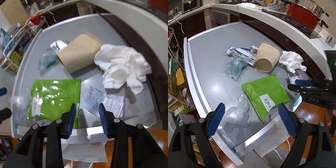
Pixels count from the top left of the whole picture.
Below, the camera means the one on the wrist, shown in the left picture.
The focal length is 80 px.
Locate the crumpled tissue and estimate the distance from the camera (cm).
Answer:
[122, 67], 10.8 cm

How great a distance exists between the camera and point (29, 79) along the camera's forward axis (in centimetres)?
19.9

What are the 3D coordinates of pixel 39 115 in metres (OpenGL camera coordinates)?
(-0.083, -0.058, -0.124)

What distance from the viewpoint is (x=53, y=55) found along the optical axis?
19.3 cm

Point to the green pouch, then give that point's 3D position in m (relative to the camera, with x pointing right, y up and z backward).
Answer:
[55,98], at (-0.054, -0.027, -0.141)

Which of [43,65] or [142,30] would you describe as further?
[43,65]

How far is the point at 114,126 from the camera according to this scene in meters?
0.066

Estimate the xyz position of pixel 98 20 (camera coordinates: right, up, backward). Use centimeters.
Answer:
(6.1, 28.2, -26.7)

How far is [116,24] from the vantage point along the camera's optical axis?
0.176 meters

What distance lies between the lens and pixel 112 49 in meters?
0.115

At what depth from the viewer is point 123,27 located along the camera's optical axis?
0.144 meters

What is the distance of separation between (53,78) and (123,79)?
148 mm

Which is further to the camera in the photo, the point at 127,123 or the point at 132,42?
the point at 132,42

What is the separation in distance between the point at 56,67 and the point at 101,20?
0.976ft

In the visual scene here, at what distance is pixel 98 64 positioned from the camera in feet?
0.443

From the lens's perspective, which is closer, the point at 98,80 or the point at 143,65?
the point at 143,65

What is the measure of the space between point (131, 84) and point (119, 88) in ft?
0.116

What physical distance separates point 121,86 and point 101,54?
2.67 inches

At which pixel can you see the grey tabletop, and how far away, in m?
(72, 22), 0.313 m

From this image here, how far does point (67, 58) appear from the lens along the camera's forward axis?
5.30 inches

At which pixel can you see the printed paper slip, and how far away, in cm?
[108,102], 12.7 cm
